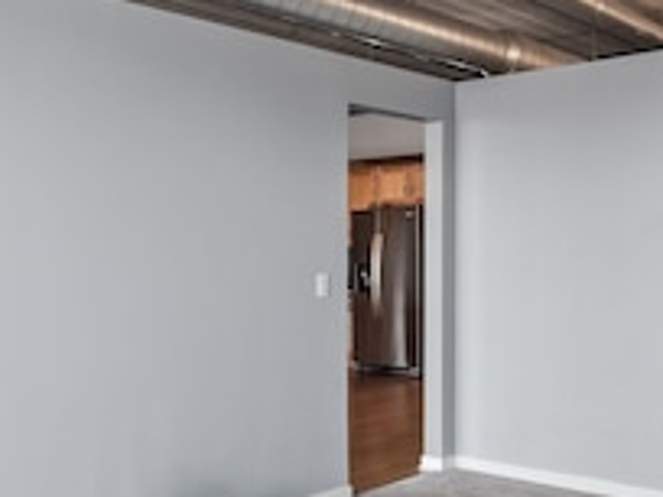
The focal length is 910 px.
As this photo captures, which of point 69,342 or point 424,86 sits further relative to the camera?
point 424,86

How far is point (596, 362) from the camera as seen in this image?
16.4 feet

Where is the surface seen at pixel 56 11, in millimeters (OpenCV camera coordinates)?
(-1063, -914, 3538)

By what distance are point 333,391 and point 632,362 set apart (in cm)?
161

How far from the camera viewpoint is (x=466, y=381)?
5.50 metres

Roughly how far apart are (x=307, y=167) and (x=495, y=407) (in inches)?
75.3

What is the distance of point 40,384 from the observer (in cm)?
347

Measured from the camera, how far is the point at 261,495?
4308mm

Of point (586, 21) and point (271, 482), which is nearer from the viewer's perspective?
point (271, 482)

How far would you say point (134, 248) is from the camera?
381 centimetres

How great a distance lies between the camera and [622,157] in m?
4.93

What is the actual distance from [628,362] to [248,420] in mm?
2084

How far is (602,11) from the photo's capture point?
20.3 feet

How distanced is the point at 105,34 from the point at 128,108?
309 mm

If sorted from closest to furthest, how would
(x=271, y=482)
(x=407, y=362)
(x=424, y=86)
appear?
(x=271, y=482) < (x=424, y=86) < (x=407, y=362)

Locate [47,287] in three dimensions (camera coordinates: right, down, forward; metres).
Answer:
(-1.10, 0.15, 3.50)

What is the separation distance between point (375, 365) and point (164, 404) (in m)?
6.05

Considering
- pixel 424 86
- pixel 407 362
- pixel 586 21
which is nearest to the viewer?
pixel 424 86

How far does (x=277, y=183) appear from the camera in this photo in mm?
4429

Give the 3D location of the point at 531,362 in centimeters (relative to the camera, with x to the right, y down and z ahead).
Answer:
(115, 66, 524)

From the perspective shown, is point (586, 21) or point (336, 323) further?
point (586, 21)

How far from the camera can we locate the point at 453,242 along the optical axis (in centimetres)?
554

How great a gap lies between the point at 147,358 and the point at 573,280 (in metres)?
2.49
